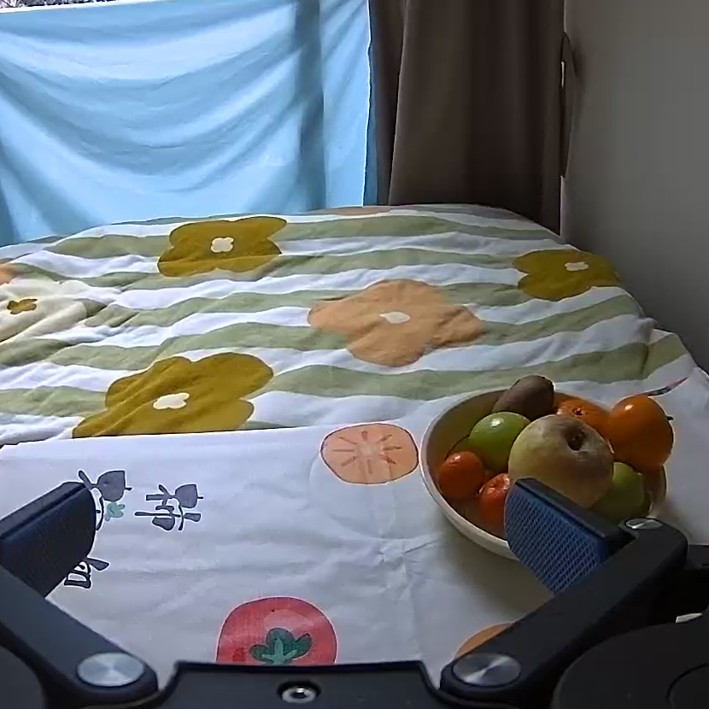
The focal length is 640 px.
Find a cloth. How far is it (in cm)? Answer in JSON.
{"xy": [75, 118], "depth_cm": 161.2}
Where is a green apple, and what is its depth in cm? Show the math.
Location: (492, 437)
Edges: (482, 461), (507, 411)
Size in the image = sqrt((507 - 482)^2 + (461 - 411)^2) = 56 px
Real size: about 4.4 cm
Depth = focal length * real size / size in the image = 640 * 4.4 / 56 = 50.3 cm
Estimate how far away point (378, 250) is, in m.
1.321
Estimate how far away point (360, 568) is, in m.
0.430
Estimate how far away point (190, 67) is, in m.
1.596
